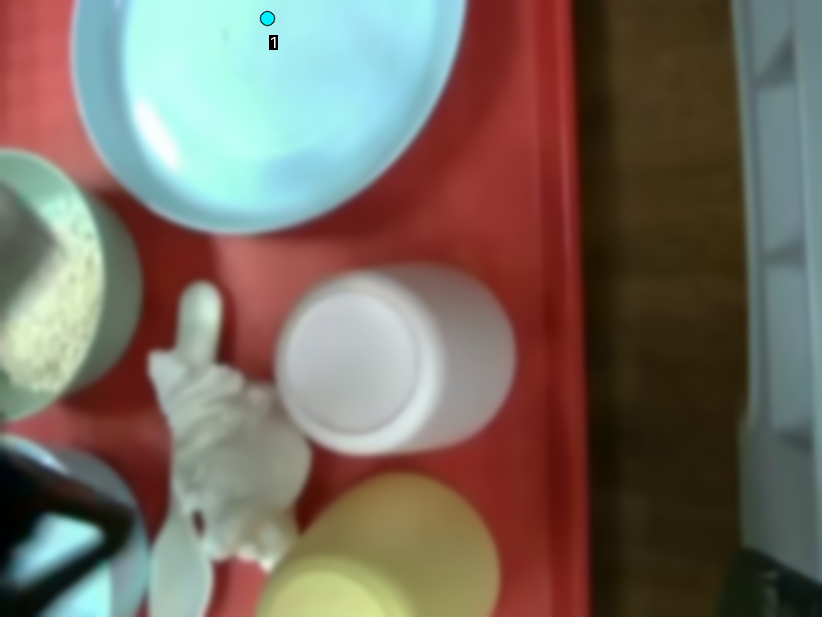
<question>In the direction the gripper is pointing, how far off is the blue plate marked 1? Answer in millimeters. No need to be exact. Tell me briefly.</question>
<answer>Approx. 302 mm.</answer>
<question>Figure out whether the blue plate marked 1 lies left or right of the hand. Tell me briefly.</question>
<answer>Left for the blue plate marked 1.</answer>
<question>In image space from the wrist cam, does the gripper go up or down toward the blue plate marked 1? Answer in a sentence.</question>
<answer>It's up.</answer>
